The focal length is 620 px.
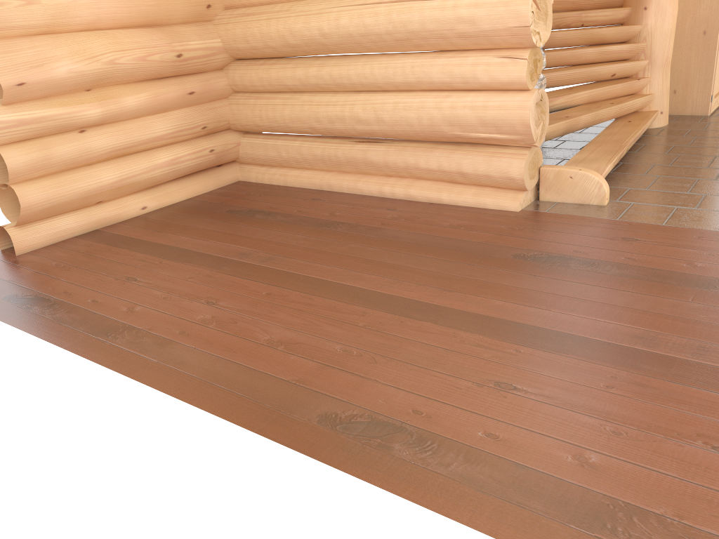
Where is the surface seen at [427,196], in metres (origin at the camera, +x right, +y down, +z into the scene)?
(0.56, -0.60, 5.16)

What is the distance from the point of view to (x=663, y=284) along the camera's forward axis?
3386 mm

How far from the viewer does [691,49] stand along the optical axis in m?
7.31

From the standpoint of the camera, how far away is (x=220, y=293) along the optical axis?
380 centimetres

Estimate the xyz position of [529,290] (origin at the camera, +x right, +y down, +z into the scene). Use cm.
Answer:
(94, 12, 346)

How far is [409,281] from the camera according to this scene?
12.2 ft

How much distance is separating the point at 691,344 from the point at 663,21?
524cm

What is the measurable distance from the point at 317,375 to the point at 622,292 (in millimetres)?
1719

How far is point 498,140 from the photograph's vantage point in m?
4.71

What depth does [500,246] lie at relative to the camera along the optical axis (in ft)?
13.5

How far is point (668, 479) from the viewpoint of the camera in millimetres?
2054

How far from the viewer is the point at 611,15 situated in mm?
6833

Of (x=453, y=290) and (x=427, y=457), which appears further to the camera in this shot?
(x=453, y=290)

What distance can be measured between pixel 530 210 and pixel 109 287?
3.07 m

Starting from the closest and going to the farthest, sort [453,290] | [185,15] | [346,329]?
[346,329] < [453,290] < [185,15]

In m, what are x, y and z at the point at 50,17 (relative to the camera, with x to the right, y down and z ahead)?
(-2.34, -1.91, 4.72)

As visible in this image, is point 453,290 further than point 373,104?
No

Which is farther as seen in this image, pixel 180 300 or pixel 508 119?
pixel 508 119

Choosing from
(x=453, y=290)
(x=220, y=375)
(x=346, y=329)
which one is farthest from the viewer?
(x=453, y=290)

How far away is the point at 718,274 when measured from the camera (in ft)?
11.3

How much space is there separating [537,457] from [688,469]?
0.49 m

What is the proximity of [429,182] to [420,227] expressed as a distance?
0.75m

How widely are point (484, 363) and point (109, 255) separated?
3.09 meters
